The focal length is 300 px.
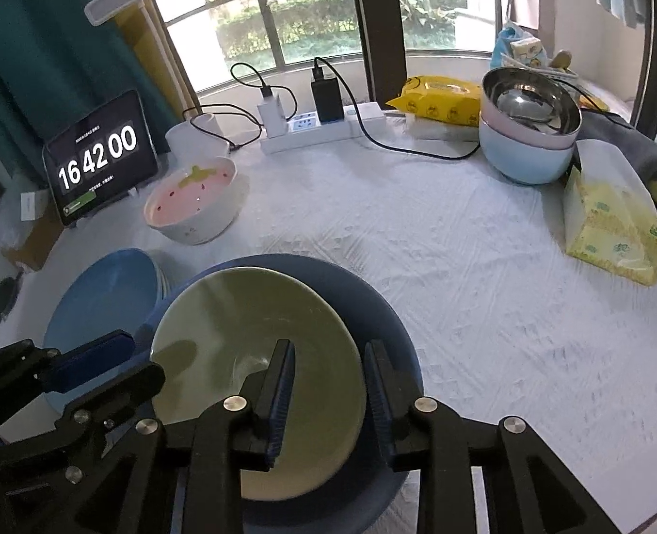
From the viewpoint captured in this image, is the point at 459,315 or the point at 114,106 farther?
the point at 114,106

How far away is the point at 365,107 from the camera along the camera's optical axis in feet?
1.367

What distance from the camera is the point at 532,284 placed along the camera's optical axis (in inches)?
8.29

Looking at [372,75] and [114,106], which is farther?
[372,75]

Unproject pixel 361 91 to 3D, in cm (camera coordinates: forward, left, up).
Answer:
(164.7, -20.7, 110.5)

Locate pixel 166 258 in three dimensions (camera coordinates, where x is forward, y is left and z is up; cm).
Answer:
(31.6, 19.2, 1.0)

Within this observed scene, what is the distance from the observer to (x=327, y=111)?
38.9cm

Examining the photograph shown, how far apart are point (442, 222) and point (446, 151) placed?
0.137 m

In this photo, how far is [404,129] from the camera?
0.398 meters

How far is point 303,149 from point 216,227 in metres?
0.188

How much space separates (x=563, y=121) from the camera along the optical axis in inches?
8.62

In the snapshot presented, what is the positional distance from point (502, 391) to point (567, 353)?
66 millimetres

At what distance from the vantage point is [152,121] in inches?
16.53

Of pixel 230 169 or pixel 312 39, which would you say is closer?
pixel 230 169

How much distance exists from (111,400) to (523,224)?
0.342 metres

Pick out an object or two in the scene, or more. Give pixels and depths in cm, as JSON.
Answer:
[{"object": "green bowl", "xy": [246, 340], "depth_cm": 15.4}, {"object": "dark blue plate", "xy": [382, 321], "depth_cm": 13.4}]

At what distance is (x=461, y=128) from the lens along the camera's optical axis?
0.346m

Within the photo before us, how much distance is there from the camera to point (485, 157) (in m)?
0.328
